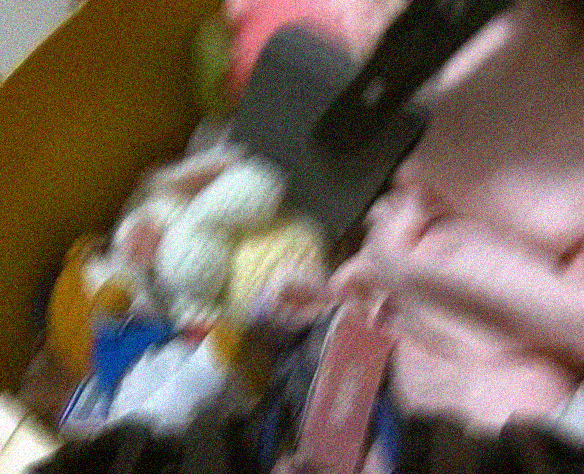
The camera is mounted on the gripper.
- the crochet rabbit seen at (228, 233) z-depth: 175 millimetres.
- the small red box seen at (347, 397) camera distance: 130 millimetres.
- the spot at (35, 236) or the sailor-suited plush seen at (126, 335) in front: The sailor-suited plush seen at (126, 335).
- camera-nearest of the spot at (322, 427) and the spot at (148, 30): The spot at (322, 427).
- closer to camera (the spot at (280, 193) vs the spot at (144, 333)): The spot at (144, 333).
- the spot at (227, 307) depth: 179 millimetres.
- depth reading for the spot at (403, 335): 156 millimetres.
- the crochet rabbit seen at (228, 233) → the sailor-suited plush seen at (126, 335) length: 59 millimetres.
